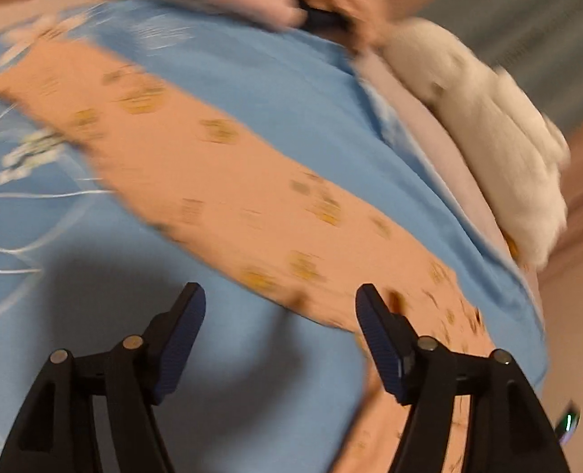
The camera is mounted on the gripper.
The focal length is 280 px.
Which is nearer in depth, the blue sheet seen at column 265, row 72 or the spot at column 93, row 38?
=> spot at column 93, row 38
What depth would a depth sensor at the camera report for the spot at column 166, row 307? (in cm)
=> 11.9
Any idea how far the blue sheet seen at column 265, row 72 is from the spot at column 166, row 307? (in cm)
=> 23.3
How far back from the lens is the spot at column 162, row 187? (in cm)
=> 14.1
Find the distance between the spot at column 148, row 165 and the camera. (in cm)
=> 14.0
